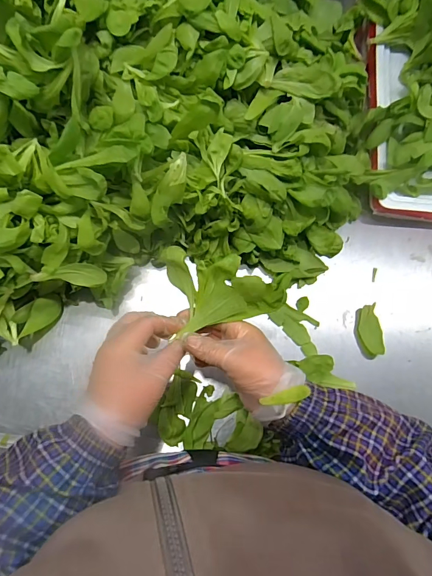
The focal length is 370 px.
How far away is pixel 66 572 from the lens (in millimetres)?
212

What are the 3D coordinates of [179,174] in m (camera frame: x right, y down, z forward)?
(-0.042, -0.130, 0.420)

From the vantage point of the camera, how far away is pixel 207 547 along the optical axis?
0.655ft

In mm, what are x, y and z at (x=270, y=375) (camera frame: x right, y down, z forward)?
(49, 79, 332)

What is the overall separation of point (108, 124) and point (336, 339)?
0.404 metres

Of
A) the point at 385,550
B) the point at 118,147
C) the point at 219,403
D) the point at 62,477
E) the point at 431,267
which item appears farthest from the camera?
the point at 431,267

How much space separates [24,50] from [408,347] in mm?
580

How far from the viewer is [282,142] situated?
460 millimetres

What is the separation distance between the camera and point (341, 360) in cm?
51.0

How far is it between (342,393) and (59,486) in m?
0.252

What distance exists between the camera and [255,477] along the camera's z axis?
254 millimetres

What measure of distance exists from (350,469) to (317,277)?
0.929ft

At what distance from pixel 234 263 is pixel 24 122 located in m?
0.302

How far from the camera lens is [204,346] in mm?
354

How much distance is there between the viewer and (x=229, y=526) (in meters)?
0.211

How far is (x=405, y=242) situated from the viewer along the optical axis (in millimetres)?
551

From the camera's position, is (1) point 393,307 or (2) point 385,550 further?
(1) point 393,307

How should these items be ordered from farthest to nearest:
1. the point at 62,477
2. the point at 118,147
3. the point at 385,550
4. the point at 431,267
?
the point at 431,267 → the point at 118,147 → the point at 62,477 → the point at 385,550

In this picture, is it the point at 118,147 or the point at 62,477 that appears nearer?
the point at 62,477

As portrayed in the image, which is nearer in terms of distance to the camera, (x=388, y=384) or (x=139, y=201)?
(x=139, y=201)

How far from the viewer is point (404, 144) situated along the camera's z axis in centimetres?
52.0

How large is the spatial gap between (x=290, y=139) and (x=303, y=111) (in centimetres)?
3.9

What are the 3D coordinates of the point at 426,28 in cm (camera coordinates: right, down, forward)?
(32.0, -39.4, 55.8)
